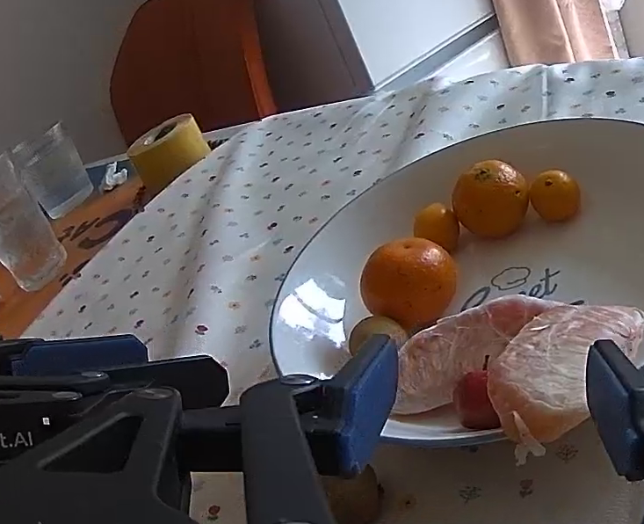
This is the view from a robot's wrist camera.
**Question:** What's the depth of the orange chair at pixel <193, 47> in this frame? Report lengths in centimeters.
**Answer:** 124.1 cm.

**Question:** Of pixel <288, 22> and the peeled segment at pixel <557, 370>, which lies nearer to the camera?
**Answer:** That would be the peeled segment at pixel <557, 370>.

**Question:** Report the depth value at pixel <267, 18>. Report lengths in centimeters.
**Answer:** Maybe 121.7 cm.

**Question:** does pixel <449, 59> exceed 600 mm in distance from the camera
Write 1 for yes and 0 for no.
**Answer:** 1

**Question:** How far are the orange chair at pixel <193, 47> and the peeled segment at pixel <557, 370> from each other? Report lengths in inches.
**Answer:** Estimated: 47.3 in.

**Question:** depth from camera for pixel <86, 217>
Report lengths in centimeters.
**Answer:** That's 72.0 cm.

